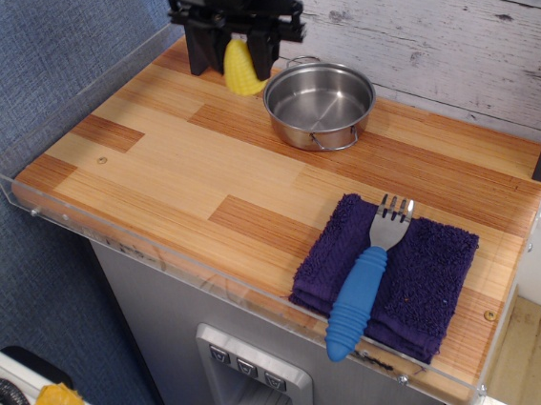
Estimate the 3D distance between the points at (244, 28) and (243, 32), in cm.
0.5
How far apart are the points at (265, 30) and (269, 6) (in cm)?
1.7
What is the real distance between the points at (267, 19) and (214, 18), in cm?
4.2
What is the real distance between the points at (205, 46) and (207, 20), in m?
0.02
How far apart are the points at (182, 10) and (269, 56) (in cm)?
7.1
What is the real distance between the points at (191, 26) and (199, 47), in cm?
2.0
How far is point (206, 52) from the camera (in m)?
0.43
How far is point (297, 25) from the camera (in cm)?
39.3
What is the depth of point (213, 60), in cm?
43.3
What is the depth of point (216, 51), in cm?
42.9
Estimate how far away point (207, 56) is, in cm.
43.1
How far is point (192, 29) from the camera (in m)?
0.41
